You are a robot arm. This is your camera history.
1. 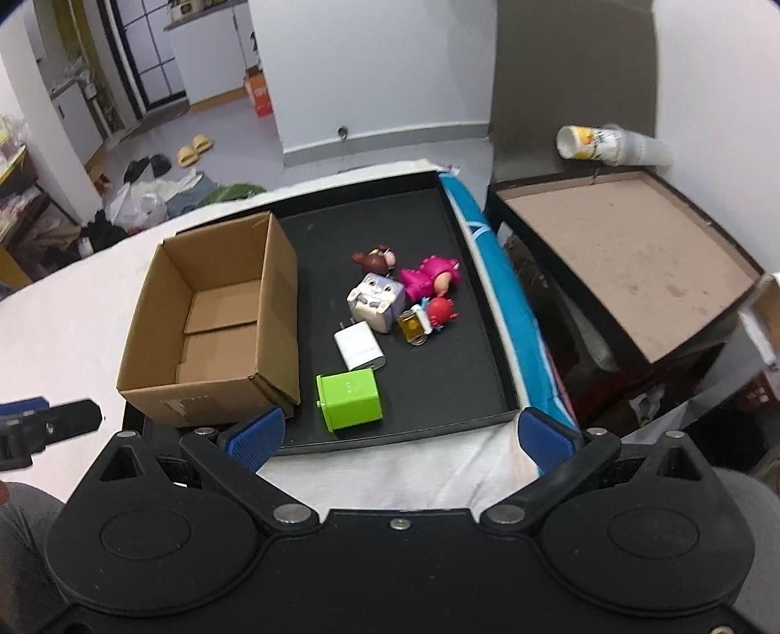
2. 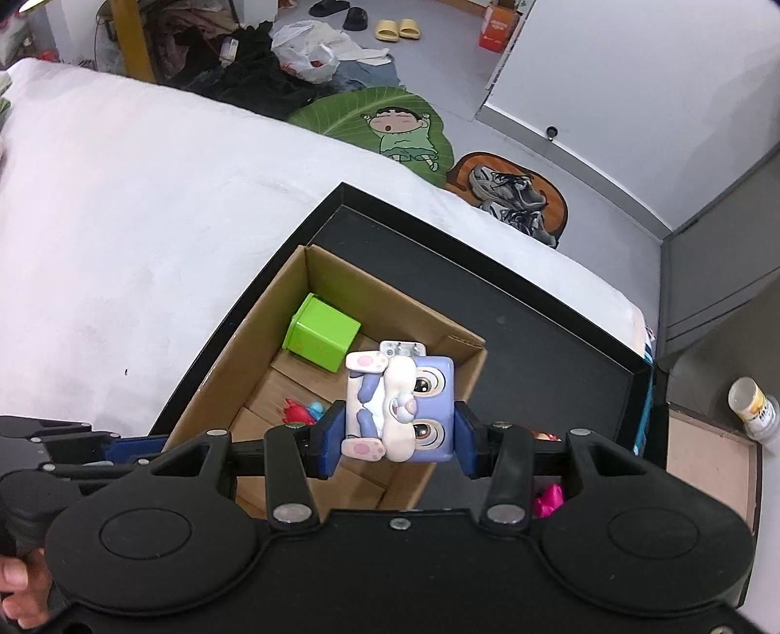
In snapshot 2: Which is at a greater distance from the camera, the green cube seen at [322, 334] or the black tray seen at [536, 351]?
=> The black tray.
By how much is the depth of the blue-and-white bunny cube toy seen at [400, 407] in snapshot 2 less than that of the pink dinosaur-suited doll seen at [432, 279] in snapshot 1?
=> 256 millimetres.
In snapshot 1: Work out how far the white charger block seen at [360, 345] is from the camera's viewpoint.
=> 357 millimetres.
